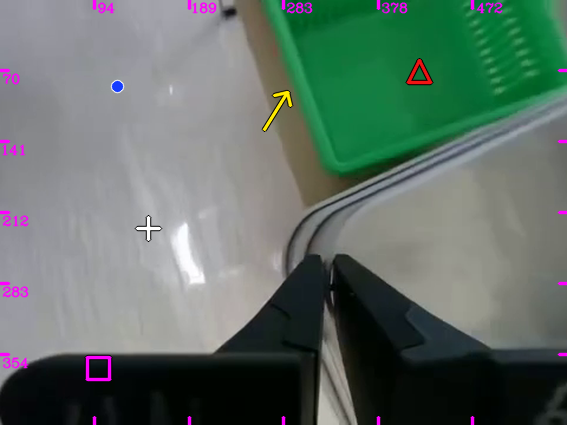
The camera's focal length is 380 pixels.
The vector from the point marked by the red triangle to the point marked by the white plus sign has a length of thirty-one centimetres.
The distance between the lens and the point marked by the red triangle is thirty-three centimetres.
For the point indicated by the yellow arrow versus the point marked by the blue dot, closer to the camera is the point indicated by the yellow arrow.
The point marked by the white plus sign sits forty-two centimetres from the camera.
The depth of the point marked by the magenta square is three centimetres.
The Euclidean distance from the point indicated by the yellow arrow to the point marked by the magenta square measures twenty-seven centimetres.
